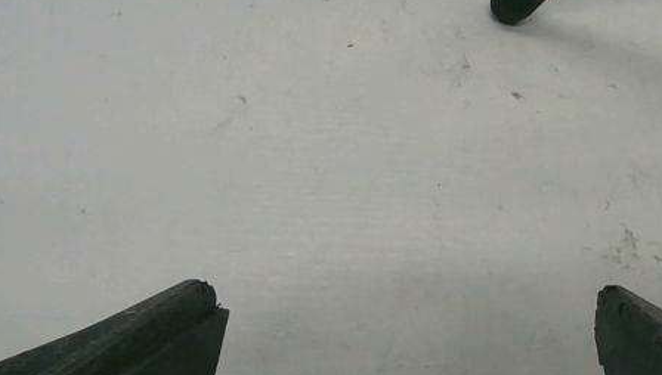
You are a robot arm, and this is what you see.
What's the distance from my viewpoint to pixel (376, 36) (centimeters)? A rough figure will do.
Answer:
Roughly 29cm.
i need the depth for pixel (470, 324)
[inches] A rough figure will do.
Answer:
Estimated at 8in.
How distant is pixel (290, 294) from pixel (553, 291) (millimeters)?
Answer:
Estimated: 94mm.
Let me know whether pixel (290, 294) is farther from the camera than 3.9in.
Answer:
yes
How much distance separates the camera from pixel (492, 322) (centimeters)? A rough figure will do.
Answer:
Estimated at 22cm.
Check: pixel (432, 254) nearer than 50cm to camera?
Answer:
yes
